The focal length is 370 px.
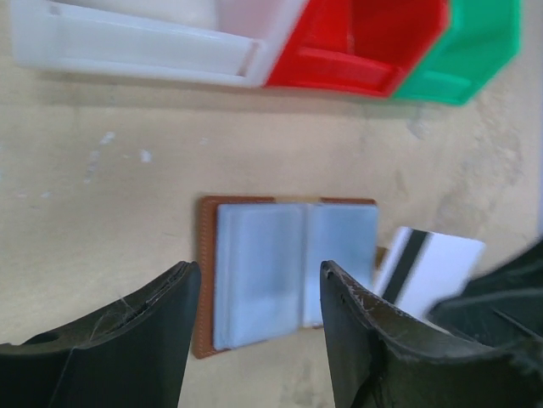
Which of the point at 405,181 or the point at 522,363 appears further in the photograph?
the point at 405,181

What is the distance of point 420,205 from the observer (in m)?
0.376

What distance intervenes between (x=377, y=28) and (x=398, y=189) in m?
0.148

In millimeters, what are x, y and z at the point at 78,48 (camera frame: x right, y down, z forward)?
(-80, -64, 151)

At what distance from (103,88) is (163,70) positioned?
0.038 m

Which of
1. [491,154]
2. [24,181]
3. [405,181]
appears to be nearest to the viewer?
[24,181]

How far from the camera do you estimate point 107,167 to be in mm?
195

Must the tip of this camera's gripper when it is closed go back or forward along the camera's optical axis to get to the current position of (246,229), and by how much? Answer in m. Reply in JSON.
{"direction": "forward", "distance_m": 0.090}

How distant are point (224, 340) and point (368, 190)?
0.178 m

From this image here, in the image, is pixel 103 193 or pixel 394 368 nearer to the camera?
pixel 394 368

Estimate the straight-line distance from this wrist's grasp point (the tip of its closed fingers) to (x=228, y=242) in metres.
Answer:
0.087

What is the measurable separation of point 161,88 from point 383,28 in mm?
170

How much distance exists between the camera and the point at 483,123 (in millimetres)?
448

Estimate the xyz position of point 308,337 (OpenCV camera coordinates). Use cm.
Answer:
(3.0, 10.8, 29.3)

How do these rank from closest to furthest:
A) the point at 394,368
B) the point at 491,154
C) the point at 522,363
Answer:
the point at 522,363 < the point at 394,368 < the point at 491,154

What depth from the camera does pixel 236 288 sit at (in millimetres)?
238

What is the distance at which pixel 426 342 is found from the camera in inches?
2.69

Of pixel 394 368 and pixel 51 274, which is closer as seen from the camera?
pixel 394 368

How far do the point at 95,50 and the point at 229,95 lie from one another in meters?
0.094

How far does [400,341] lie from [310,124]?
0.226 metres

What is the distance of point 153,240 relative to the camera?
0.212 m

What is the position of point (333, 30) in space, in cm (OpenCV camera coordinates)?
(4.8, -13.4, 28.0)

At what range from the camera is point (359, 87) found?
259 mm

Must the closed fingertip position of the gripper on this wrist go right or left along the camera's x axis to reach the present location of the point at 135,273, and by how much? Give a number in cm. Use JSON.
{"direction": "left", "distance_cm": 7.2}

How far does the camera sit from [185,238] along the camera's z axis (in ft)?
0.735

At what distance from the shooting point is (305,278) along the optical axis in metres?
0.274

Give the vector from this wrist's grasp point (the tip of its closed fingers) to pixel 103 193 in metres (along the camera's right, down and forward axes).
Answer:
(-0.084, -0.032, 0.046)
